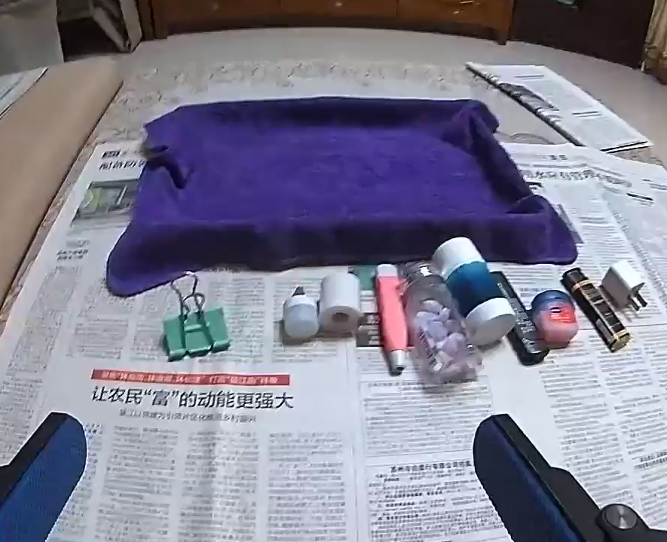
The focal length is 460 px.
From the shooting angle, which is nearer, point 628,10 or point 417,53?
point 417,53

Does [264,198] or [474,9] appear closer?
[264,198]

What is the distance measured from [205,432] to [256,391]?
0.136ft

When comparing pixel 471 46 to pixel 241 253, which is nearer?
pixel 241 253

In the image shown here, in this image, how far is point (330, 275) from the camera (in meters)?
0.319

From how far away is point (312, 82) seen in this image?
1.969ft

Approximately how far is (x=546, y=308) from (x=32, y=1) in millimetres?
1446

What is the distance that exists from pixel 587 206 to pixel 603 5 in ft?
8.231

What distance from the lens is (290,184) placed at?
1.387ft

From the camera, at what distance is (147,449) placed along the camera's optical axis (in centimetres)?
24.6

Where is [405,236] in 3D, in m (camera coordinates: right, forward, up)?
(0.055, 0.350, 0.026)

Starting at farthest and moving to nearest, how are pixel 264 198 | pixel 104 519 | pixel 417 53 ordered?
pixel 417 53 → pixel 264 198 → pixel 104 519

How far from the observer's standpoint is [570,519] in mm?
67

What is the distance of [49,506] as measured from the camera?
7.6 cm

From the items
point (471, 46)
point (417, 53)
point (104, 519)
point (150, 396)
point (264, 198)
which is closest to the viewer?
point (104, 519)

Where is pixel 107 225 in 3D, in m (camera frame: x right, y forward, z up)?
(-0.202, 0.380, 0.042)

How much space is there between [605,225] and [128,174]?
19.61 inches

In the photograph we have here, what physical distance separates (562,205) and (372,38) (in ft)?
6.005

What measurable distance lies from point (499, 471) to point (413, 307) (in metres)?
0.216

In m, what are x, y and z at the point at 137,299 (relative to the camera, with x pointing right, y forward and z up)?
(-0.146, 0.324, -0.021)

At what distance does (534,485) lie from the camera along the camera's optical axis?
0.080 metres

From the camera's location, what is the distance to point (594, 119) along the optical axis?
0.604 metres

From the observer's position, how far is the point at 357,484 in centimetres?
24.3
